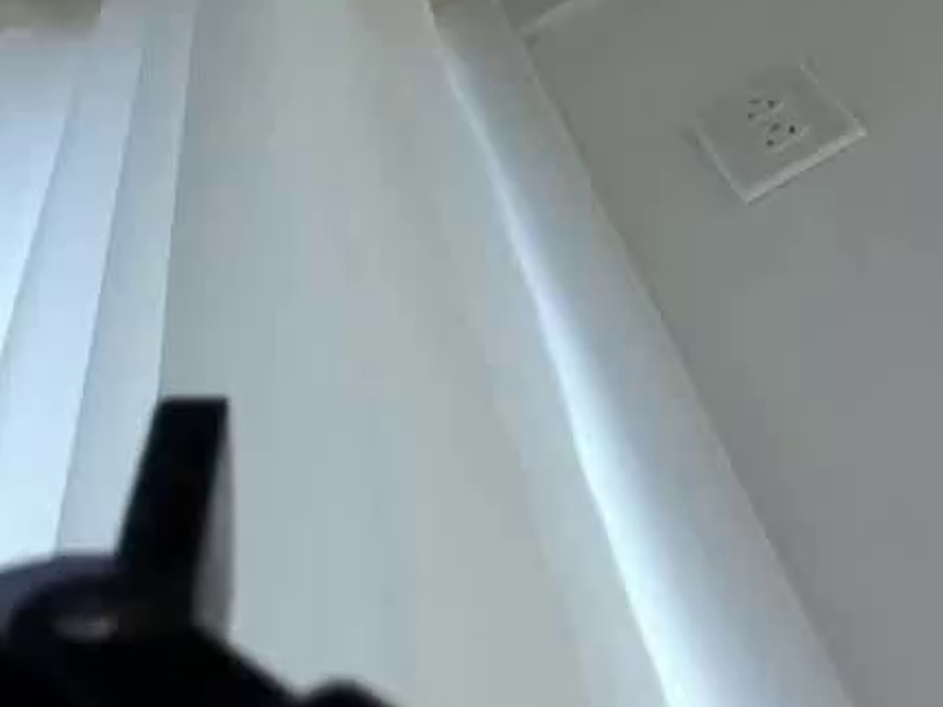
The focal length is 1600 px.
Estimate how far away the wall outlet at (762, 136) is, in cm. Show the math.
Real size ≈ 6.7 cm
Edges: (715, 166), (826, 96)
Size in pixels = √((826 − 715)² + (166 − 96)²) = 131 px
Distance = focal length × real size ÷ size in pixels = 1600 × 6.7 ÷ 131 = 81.8 cm
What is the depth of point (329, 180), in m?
0.598
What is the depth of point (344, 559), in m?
0.399
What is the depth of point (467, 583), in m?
0.464
